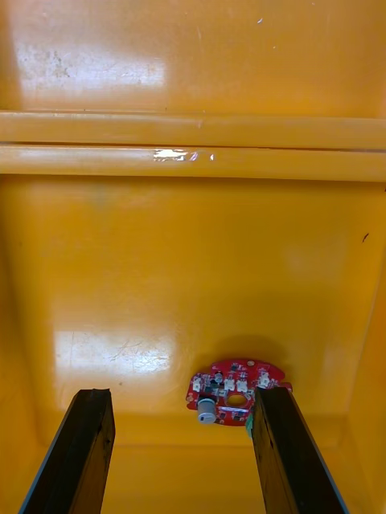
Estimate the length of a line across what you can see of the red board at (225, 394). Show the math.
Real span ≈ 7.7 cm
Endpoints: (198, 415), (268, 363)
Apparent span = sqrt((268 - 198)^2 + (415 - 363)^2) = 87 px
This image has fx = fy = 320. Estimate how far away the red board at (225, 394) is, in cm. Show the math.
Depth = focal length * real span / apparent span = 320 * 7.7 / 87 = 28.3 cm
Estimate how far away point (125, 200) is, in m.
0.236
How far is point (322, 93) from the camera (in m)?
0.212
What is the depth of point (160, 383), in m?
0.289
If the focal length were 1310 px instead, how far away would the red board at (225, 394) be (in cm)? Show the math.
Depth = focal length * real span / apparent span = 1310 * 7.7 / 87 = 115.9 cm
